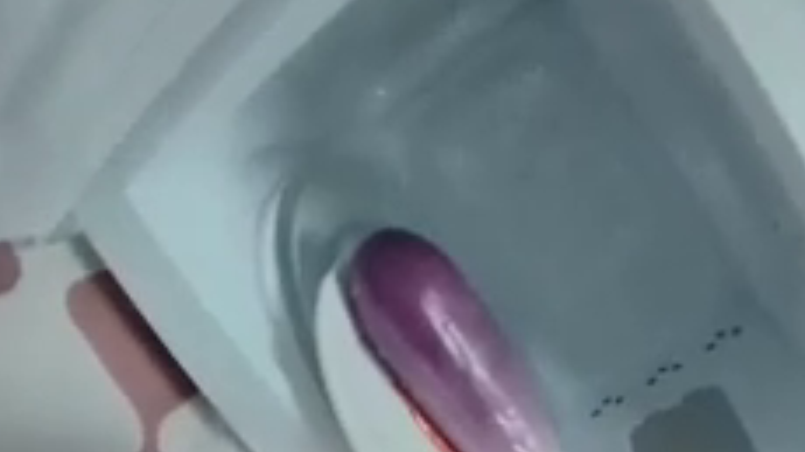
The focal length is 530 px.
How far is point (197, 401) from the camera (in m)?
0.202
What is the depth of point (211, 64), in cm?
14.8
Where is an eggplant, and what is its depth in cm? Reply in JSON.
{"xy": [435, 341], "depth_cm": 20.5}
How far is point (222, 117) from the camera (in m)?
0.175
